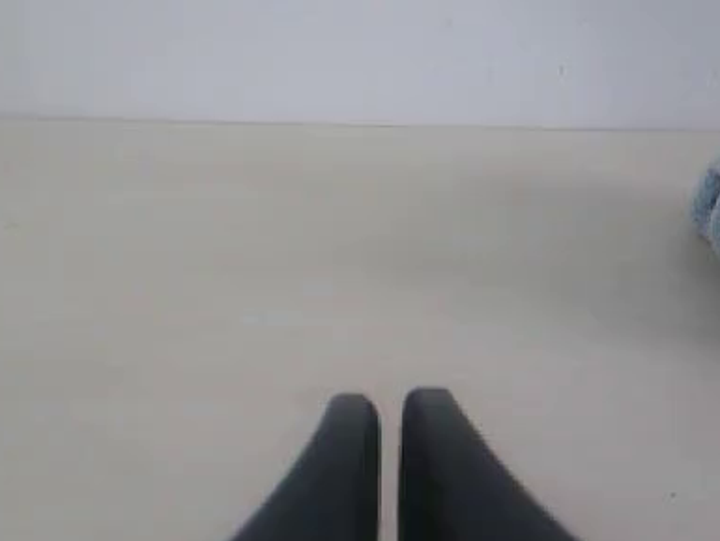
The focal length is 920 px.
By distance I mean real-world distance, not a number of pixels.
Distance, pixel [260, 229] to pixel [483, 347]? About 6.4 inches
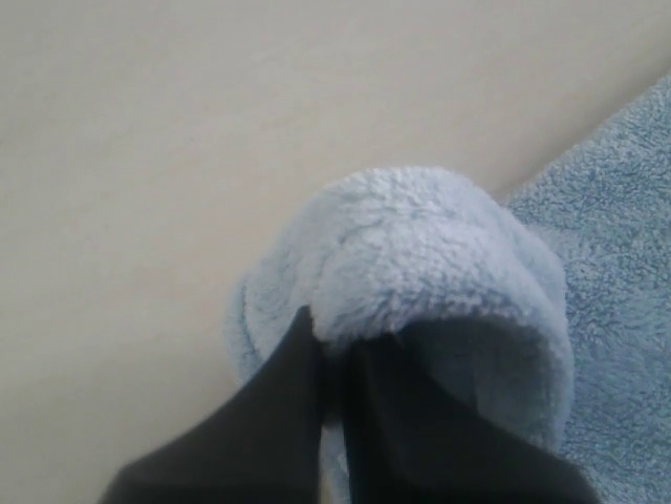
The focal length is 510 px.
Distance, pixel [649, 78] to pixel [333, 114]? About 5.3 inches
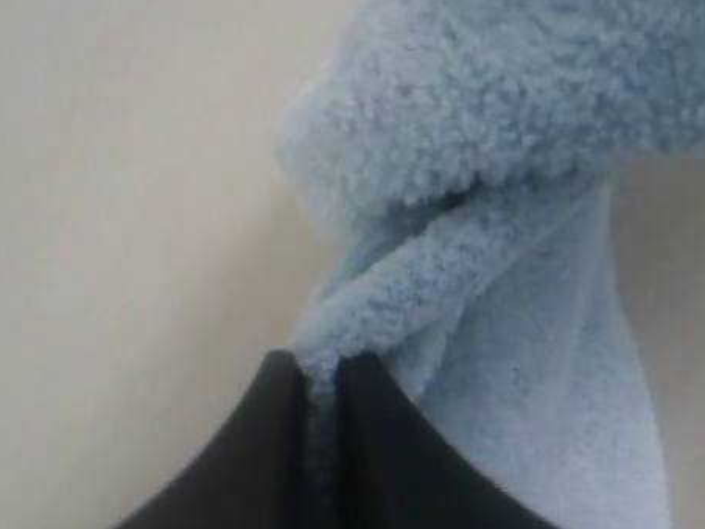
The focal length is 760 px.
Distance, pixel [256, 352] to pixel [159, 165]? About 3.7 inches
